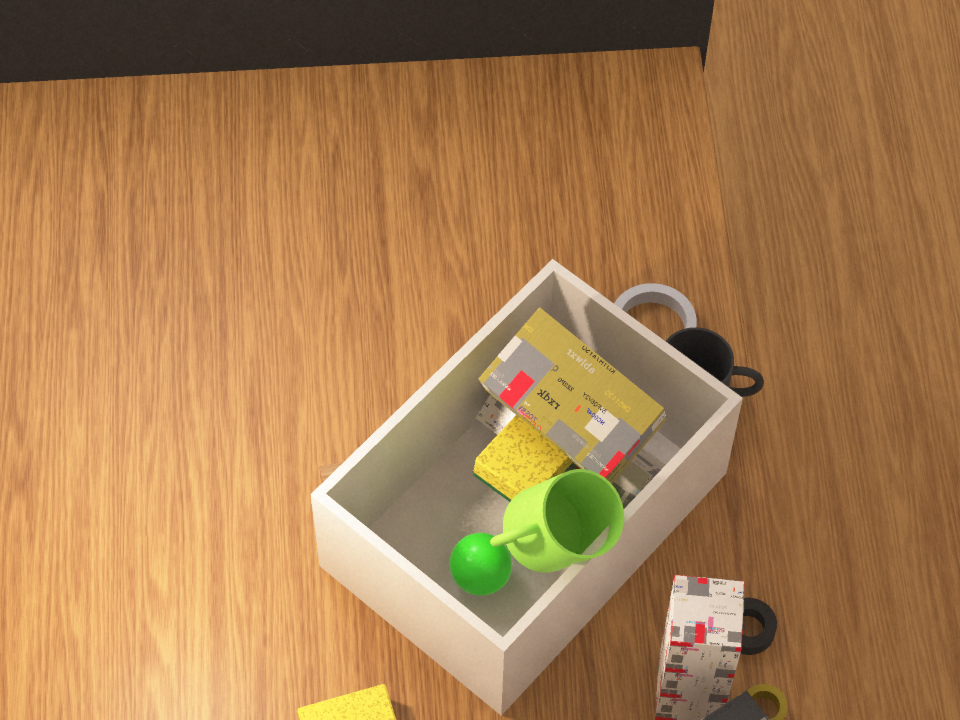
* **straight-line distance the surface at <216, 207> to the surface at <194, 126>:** 0.12 m.
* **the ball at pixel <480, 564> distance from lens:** 2.40 m.
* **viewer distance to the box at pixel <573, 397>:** 2.36 m.
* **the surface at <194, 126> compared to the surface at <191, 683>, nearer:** The surface at <191, 683>.
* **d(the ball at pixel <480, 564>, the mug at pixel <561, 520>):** 0.10 m.
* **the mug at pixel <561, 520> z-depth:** 2.37 m.
